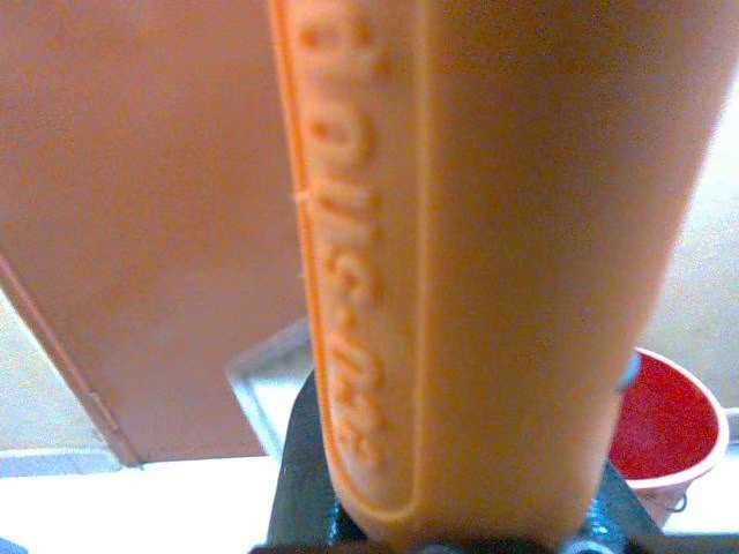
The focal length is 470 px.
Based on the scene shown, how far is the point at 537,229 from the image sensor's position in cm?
5.0

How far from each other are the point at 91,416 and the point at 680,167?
1.098 meters

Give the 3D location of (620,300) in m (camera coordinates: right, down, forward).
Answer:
(0.030, 0.003, 0.056)

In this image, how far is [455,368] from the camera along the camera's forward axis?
56 mm

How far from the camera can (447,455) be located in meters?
0.062

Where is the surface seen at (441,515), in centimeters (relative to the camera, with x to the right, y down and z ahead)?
(0.9, 3.3, 6.6)

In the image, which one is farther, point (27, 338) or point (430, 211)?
point (27, 338)

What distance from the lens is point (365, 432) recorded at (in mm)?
68

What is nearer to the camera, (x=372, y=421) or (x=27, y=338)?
(x=372, y=421)

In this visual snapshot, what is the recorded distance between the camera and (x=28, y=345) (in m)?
0.843

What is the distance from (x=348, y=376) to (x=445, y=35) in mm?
44

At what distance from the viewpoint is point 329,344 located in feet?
0.217

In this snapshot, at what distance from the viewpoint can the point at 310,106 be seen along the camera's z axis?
0.176ft

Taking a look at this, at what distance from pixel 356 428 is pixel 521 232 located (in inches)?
1.49

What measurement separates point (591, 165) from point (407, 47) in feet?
0.074

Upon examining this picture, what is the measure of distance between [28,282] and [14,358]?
0.643ft

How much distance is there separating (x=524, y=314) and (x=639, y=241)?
0.052ft

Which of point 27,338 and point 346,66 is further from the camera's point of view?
point 27,338

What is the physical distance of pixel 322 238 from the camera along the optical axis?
0.060m

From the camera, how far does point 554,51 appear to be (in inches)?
1.79

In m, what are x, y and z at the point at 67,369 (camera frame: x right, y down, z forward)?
(-0.570, 0.171, 0.857)
